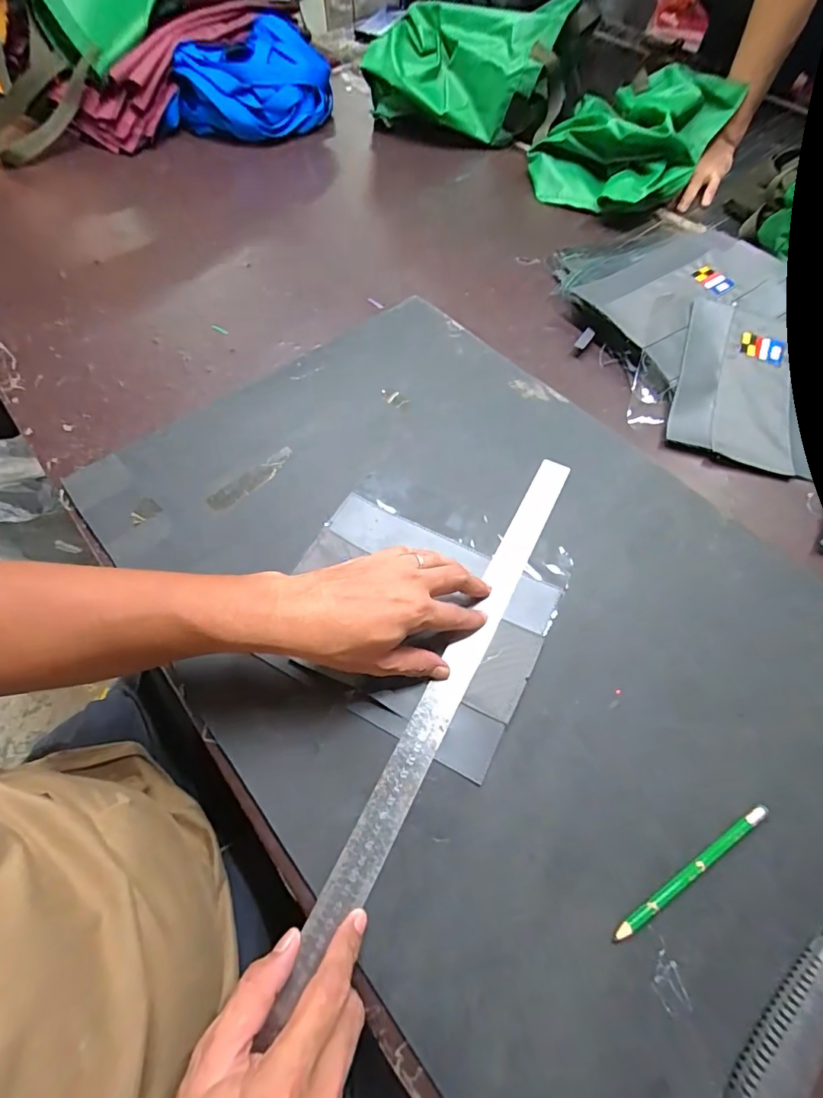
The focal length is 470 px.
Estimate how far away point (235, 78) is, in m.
0.769
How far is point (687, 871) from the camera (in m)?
0.309
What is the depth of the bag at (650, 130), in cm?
73.8
